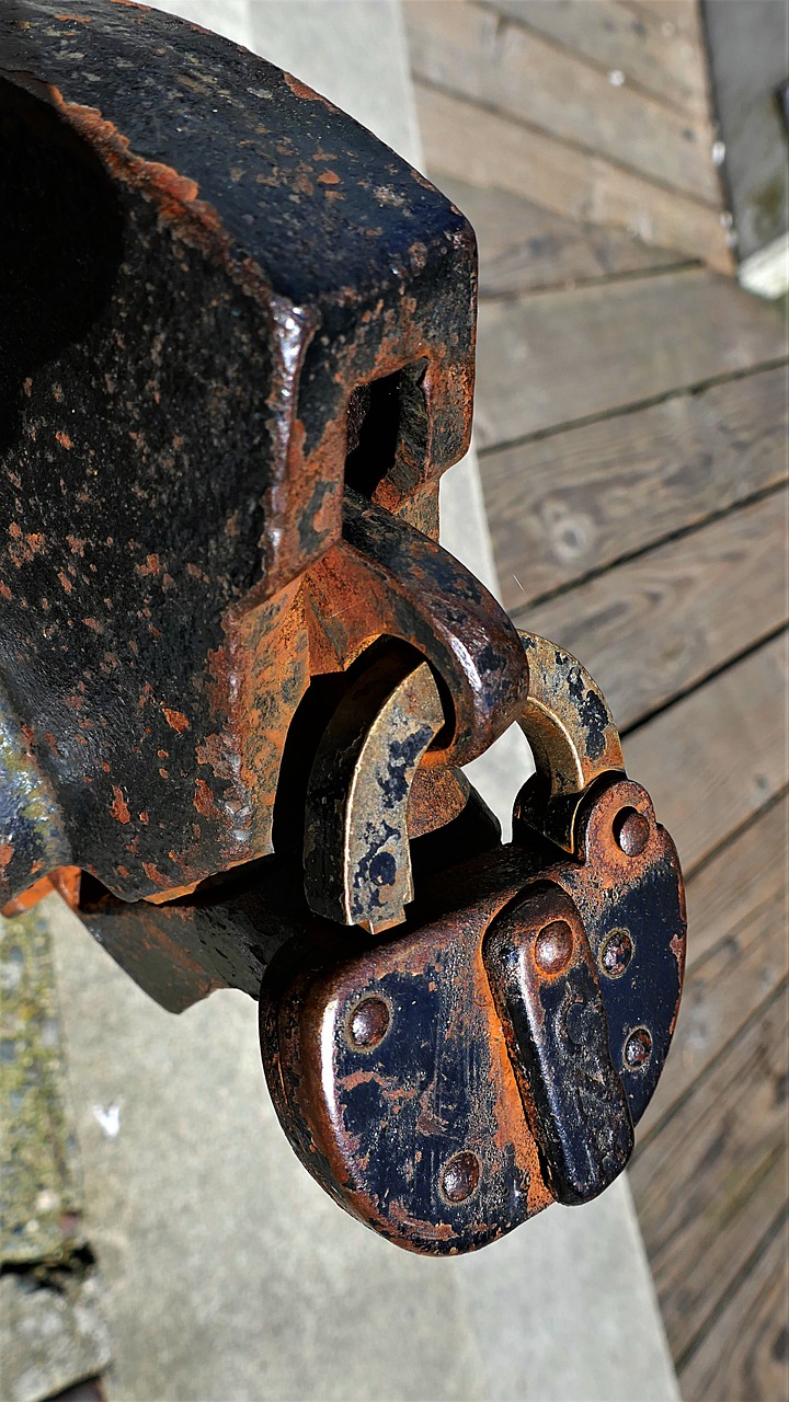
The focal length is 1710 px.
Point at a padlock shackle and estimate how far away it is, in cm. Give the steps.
Position in the image: (562, 739)
Opposite edges: (562, 650), (568, 851)
Apparent size = √((568 − 562)² + (851 − 650)²) = 201 px
Physical size ≈ 3.2 cm
Distance = focal length × physical size ÷ apparent size = 1710 × 3.2 ÷ 201 = 27.2 cm
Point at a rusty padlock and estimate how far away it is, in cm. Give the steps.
Position in the image: (476, 979)
Opposite edges: (425, 1248), (539, 639)
Apparent size = √((539 − 425)² + (1248 − 639)²) = 620 px
Physical size ≈ 9.5 cm
Distance = focal length × physical size ÷ apparent size = 1710 × 9.5 ÷ 620 = 26.2 cm
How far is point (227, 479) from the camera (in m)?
0.23
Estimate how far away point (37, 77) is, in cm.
23.9
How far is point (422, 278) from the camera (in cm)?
23.3
